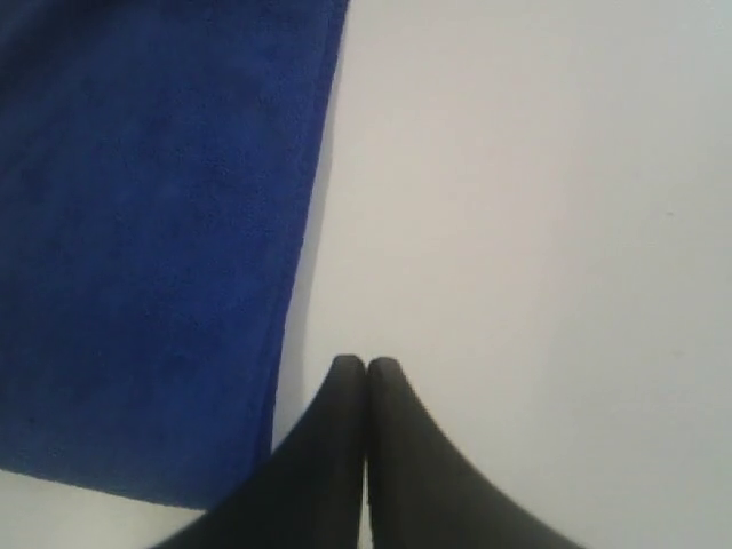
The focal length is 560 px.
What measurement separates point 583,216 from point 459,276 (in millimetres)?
48

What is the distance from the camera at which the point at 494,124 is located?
0.207 m

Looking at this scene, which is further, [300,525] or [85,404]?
[85,404]

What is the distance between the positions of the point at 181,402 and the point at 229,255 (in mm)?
58

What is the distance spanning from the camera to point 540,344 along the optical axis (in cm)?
19.9

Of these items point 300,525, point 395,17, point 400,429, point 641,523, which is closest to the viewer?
point 300,525

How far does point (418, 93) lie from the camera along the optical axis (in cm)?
21.3

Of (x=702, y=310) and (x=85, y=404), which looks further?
(x=85, y=404)

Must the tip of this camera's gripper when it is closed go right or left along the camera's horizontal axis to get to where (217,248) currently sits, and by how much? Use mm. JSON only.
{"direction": "left", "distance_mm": 56}

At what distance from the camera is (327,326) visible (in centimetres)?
21.2

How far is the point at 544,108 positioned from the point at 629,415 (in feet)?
0.364

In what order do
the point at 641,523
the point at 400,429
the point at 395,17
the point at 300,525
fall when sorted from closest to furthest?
the point at 300,525 → the point at 400,429 → the point at 641,523 → the point at 395,17

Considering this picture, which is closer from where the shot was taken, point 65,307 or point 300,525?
point 300,525

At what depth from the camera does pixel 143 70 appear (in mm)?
220

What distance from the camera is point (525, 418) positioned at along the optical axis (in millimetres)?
198

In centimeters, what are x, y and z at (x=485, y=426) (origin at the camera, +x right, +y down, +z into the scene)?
(4.3, 6.2, 20.0)

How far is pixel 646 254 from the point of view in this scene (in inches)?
7.70

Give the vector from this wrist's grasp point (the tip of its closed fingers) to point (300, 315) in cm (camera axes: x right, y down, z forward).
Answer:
(-2.4, -0.7, 9.4)

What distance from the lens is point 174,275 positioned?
0.720ft

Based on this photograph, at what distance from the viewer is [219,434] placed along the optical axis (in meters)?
0.212

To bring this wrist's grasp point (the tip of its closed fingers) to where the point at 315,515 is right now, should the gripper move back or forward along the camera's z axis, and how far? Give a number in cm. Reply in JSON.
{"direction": "back", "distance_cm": 5.6}

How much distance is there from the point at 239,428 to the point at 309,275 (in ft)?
0.204

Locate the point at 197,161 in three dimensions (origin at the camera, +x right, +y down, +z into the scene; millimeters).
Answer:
(-64, -34, 218)

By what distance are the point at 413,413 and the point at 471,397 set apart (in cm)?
11.7

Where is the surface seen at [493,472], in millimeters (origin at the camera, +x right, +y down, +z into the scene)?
(45, 78, 199)

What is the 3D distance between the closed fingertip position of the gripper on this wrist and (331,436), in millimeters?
37

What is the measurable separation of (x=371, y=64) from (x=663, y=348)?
0.478 feet
